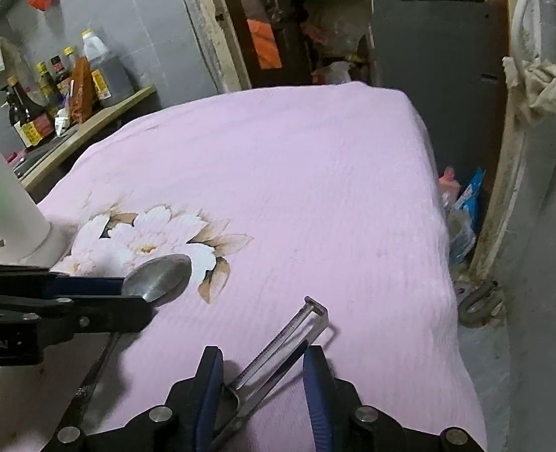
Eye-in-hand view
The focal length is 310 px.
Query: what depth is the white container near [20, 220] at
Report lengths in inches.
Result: 8.1 inches
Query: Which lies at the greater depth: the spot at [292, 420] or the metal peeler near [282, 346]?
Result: The metal peeler near [282, 346]
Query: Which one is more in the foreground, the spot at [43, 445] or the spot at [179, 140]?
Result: The spot at [43, 445]
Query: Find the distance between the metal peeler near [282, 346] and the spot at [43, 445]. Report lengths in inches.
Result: 5.7 inches
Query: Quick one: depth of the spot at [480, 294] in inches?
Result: 33.1 inches
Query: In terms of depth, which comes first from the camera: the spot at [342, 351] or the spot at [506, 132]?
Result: The spot at [342, 351]
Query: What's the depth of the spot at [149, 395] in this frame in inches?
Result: 4.6 inches
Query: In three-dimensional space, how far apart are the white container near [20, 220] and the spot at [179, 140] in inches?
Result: 7.7 inches
